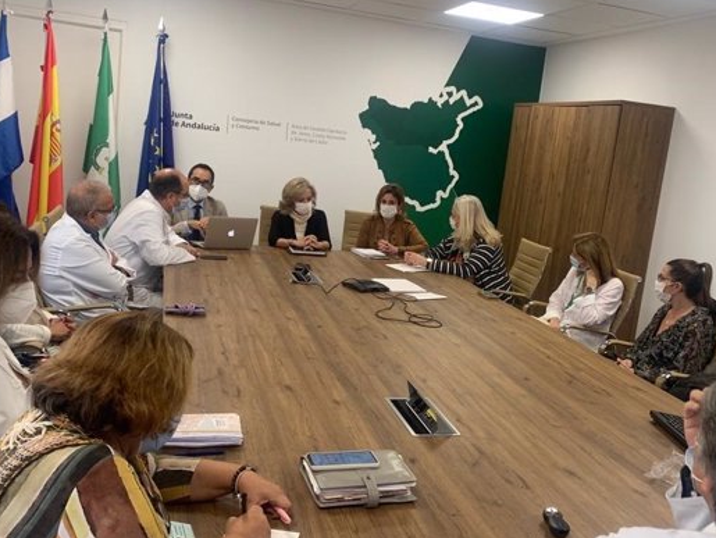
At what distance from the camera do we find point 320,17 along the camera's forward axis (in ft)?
19.9

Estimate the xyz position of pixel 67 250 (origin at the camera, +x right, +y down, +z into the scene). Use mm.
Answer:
(-1443, -91, 3424)

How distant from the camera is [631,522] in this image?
1.57 metres

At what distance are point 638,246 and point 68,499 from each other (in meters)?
4.82

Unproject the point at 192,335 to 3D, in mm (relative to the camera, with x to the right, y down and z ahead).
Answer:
(-653, 264, 2694)

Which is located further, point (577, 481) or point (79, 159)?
point (79, 159)

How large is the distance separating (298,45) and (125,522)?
18.2ft

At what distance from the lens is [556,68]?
6.50m

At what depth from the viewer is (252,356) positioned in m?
2.51

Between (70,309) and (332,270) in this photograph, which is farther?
(332,270)

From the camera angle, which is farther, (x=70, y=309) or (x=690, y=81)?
(x=690, y=81)

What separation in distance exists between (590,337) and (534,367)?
146 centimetres

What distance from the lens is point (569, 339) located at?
315 cm

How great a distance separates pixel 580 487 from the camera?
5.65 ft

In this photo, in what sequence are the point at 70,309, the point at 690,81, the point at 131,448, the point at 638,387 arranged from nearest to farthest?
the point at 131,448, the point at 638,387, the point at 70,309, the point at 690,81

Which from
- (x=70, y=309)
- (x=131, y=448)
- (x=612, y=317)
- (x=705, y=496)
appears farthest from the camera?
(x=612, y=317)

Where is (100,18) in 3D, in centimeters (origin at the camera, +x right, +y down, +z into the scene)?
(-209, -204, 555)

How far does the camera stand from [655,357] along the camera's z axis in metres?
3.31

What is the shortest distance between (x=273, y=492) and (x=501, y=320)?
2133 mm

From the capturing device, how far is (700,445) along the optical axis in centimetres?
105

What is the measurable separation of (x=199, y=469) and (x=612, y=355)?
303 cm

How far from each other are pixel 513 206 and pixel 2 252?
531 cm

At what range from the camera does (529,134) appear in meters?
6.16
